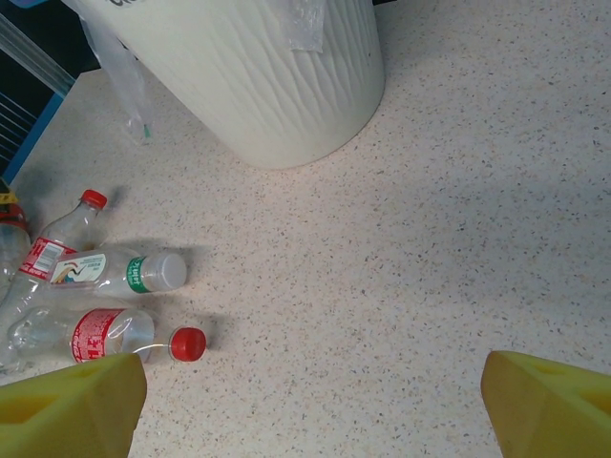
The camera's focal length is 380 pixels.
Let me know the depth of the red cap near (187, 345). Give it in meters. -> 0.330 meters
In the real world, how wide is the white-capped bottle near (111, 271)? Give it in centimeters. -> 5.5 centimeters
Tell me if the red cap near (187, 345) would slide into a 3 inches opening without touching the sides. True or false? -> true
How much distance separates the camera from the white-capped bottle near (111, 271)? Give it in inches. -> 15.5 inches
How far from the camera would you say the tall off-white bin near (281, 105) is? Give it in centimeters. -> 34.3 centimeters
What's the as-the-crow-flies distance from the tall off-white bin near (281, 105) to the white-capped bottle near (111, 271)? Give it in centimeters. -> 24.7 centimeters
